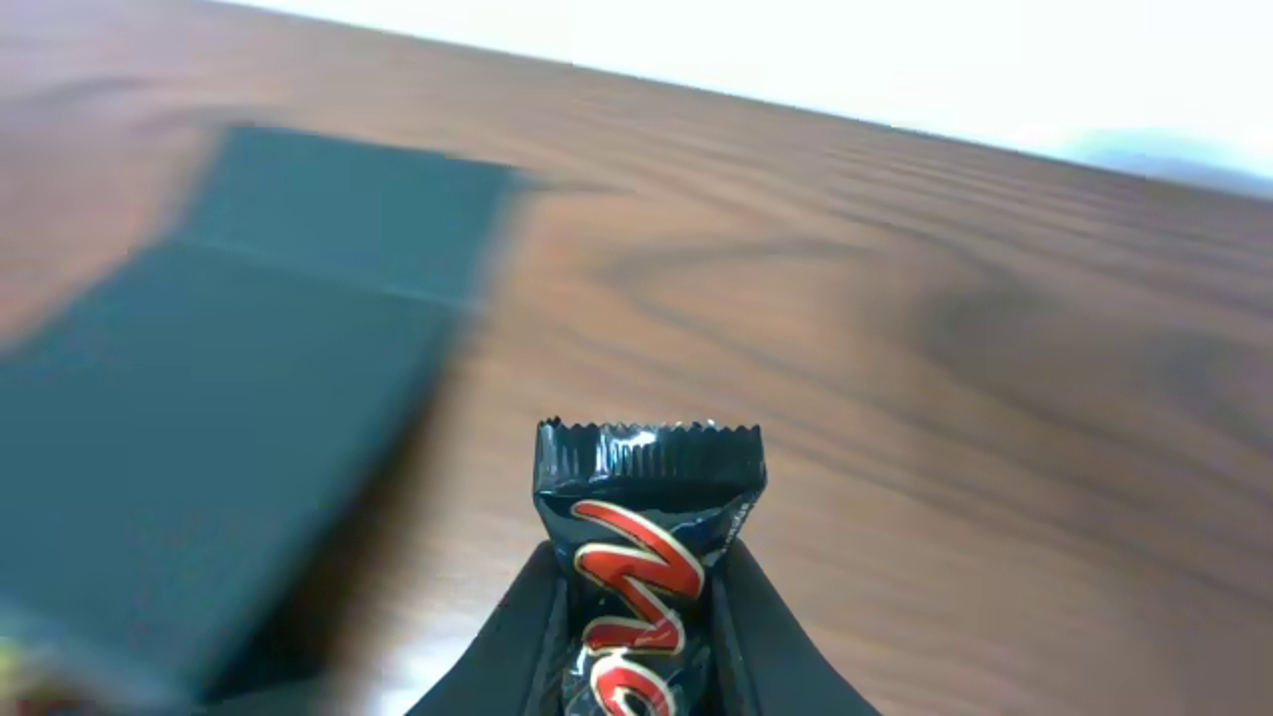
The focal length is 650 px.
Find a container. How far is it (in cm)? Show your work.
Position in the image: (219, 378)
Edge pixels: (60, 656), (341, 141)
Apparent size = sqrt((341 - 60)^2 + (656 - 141)^2) = 587 px
Actual size: about 26.2 cm
Depth = focal length * actual size / apparent size = 650 * 26.2 / 587 = 29.0 cm
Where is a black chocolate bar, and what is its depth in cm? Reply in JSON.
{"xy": [647, 496], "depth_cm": 6.9}
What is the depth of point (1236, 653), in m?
0.214
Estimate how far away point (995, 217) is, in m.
0.273
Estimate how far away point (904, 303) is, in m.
0.270
